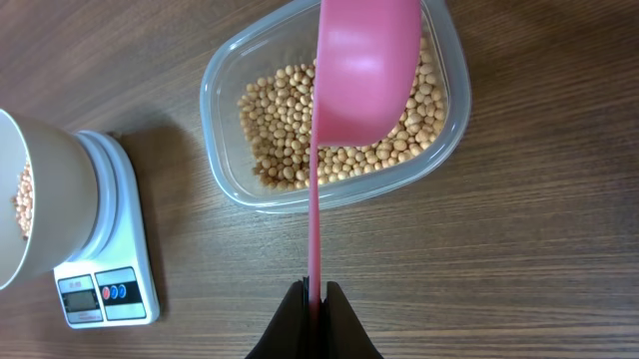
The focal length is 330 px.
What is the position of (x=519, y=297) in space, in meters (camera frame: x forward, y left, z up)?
(0.202, -0.128, -0.075)

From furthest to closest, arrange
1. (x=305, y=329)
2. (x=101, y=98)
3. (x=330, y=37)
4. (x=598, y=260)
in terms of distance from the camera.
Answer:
(x=101, y=98)
(x=598, y=260)
(x=330, y=37)
(x=305, y=329)

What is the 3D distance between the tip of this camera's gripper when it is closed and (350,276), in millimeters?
162

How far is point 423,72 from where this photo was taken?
0.627ft

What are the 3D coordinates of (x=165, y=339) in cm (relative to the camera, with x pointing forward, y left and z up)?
(33.4, 15.7, -16.8)

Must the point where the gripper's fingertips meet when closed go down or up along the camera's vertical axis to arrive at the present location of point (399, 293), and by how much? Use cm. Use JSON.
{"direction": "down", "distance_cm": 4.8}

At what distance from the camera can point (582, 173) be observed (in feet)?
0.622

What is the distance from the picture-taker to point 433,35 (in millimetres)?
163

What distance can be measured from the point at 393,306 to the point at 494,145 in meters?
0.132

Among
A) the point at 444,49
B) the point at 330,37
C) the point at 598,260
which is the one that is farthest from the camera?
the point at 598,260

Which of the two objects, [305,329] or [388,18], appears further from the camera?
[388,18]

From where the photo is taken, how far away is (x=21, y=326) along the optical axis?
455mm

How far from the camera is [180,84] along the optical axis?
1.080 ft

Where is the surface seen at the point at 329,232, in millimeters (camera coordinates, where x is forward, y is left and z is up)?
(258, -11, -43)

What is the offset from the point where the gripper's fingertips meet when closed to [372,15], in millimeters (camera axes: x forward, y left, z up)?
(1, -17, 83)

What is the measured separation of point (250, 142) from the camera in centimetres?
23.8

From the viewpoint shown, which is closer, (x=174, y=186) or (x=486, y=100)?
(x=486, y=100)

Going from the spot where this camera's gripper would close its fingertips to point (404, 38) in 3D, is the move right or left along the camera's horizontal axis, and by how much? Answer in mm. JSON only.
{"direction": "right", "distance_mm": 27}

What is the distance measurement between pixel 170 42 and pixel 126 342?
334mm

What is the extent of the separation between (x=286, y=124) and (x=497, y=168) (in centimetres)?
14.8

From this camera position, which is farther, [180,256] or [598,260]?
[180,256]

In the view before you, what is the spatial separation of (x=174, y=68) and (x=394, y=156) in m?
0.259

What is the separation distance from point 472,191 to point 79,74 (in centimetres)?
46.8

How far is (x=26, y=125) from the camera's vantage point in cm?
27.4

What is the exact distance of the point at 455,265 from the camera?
0.218 m

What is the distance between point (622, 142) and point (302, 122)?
0.637ft

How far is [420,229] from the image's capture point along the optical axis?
0.228 m
